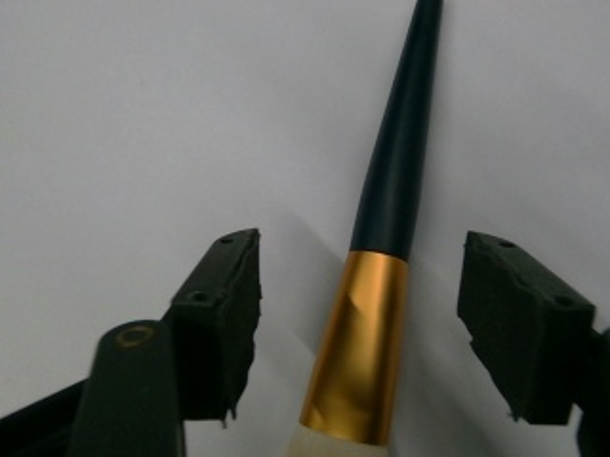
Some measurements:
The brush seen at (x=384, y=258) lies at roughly eleven centimetres from the camera.
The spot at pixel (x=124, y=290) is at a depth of thirteen centimetres.
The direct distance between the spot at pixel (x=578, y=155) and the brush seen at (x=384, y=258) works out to seven centimetres.
